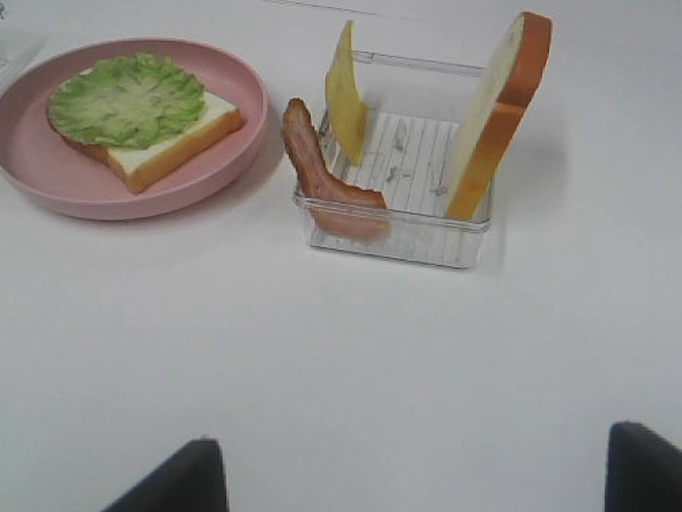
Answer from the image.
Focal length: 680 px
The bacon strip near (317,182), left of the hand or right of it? left
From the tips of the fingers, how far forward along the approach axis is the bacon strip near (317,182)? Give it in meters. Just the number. 0.351
